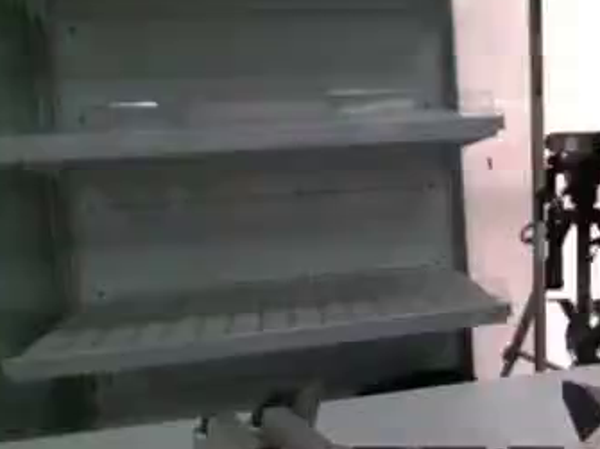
The camera's distance to point (287, 0) is greater than its distance to point (68, 369) by 34 cm.
Between point (68, 369) and point (509, 170), the distance is 109 cm.
The Euclidean distance from point (307, 174) to point (151, 120) measures 37 cm.
The z-distance from the camera to point (307, 174) is 143 cm.
